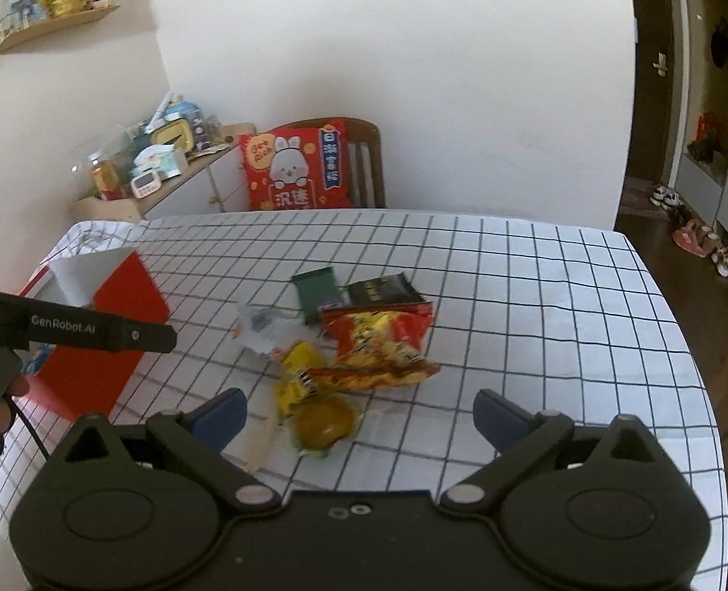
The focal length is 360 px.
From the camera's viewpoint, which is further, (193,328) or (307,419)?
(193,328)

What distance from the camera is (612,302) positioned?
1.111 feet

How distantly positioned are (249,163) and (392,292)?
90.9 centimetres

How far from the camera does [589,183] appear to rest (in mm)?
957

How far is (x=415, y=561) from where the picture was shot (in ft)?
0.134

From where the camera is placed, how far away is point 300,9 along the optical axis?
2.705 ft

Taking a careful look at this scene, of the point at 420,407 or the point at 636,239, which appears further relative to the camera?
the point at 636,239

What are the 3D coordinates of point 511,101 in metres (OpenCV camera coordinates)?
(0.432, -0.575, 0.880)

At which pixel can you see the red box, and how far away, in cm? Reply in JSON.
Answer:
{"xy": [93, 379], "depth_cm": 30.2}

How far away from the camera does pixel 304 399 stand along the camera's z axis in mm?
281

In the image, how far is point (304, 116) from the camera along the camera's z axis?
3.539ft

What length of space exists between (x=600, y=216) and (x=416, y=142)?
2.226 feet

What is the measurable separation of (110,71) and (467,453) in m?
1.378

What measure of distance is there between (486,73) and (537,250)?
730 mm

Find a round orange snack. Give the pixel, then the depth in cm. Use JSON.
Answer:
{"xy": [324, 423], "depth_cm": 26.2}

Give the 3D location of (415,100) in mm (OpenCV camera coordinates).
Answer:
(154, -591, 961)

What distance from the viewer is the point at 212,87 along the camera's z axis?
1.054 metres

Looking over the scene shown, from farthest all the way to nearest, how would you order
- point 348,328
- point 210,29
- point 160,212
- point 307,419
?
point 210,29
point 160,212
point 348,328
point 307,419

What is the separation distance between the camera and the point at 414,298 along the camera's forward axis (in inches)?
14.59
